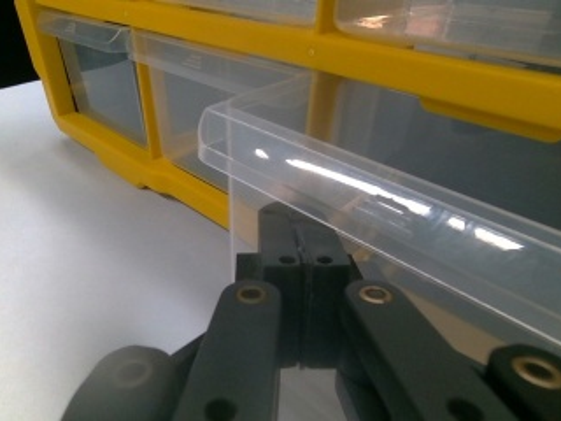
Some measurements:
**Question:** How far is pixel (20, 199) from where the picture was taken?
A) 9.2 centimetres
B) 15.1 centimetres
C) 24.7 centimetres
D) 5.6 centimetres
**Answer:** C) 24.7 centimetres

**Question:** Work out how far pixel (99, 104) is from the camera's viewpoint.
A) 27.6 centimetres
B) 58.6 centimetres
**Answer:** A) 27.6 centimetres

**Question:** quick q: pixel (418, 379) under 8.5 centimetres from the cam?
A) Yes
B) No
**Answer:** A) Yes

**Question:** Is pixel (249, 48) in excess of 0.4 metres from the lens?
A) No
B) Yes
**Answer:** A) No

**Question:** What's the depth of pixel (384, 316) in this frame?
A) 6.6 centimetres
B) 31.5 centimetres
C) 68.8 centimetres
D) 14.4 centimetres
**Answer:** A) 6.6 centimetres

